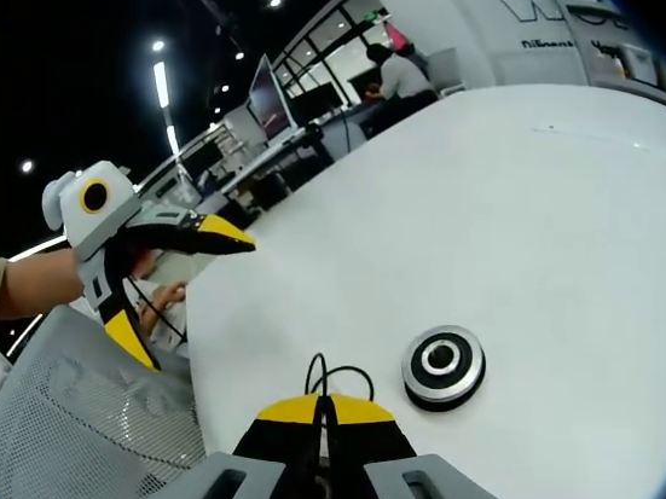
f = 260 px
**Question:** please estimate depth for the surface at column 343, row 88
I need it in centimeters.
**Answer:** 341.4

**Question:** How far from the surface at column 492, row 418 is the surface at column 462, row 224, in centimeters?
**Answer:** 16.8

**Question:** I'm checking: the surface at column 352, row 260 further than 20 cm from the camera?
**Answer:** yes

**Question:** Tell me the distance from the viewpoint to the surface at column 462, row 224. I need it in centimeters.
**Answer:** 21.2

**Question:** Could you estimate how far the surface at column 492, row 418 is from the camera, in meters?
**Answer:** 0.085

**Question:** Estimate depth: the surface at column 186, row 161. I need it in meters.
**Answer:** 2.751

